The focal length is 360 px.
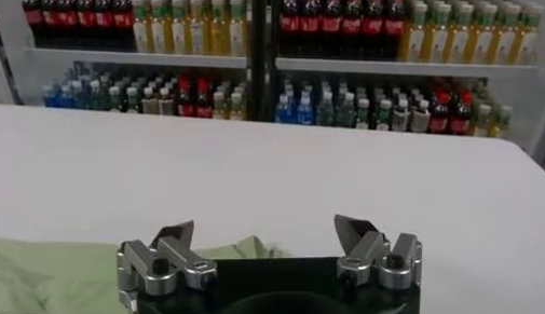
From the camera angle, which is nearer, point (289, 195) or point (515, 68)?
point (289, 195)

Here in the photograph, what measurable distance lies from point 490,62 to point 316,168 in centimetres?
106.6

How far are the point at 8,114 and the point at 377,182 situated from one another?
646mm

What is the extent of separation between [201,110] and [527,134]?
48.43 inches

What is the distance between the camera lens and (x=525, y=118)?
1.328 meters

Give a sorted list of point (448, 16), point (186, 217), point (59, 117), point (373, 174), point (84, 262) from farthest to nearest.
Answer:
point (448, 16)
point (59, 117)
point (373, 174)
point (186, 217)
point (84, 262)

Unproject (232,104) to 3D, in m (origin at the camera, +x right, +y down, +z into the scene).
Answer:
(-0.159, -0.208, 1.398)

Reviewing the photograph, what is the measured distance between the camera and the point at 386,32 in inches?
49.18

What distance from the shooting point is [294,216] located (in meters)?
0.434

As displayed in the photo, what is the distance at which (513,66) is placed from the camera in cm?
124.4

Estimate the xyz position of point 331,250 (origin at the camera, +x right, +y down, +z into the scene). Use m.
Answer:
(0.063, 0.101, 0.390)

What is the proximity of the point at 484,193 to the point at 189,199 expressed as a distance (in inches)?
15.26

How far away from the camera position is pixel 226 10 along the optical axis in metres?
1.276

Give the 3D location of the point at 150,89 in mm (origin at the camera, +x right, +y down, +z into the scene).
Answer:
(-493, -274, 1415)

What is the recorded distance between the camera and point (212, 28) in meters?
1.294

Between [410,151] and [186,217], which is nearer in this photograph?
[186,217]

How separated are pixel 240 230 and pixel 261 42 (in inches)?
36.25

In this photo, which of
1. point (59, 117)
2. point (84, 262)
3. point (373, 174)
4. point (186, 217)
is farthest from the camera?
point (59, 117)

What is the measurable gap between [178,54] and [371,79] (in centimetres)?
81.4

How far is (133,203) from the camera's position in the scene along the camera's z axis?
0.437 m

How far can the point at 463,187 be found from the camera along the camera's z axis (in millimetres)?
498

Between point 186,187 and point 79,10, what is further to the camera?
point 79,10

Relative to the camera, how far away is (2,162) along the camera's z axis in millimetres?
497
